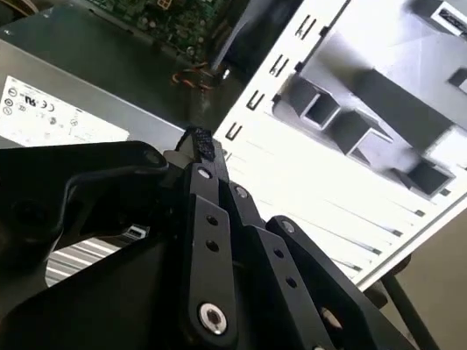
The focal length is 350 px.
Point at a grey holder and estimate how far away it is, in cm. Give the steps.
Location: (352, 128)
Endpoints: (344, 152), (372, 121)
Span in pixels = sqrt((372 - 344)^2 + (152 - 121)^2) = 42 px
Actual span: about 4.2 cm
Distance from the camera = focal length * actual span / span in pixels = 350 * 4.2 / 42 = 35.0 cm
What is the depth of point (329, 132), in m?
0.388
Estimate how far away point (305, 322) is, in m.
0.071
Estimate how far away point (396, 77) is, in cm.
35.1
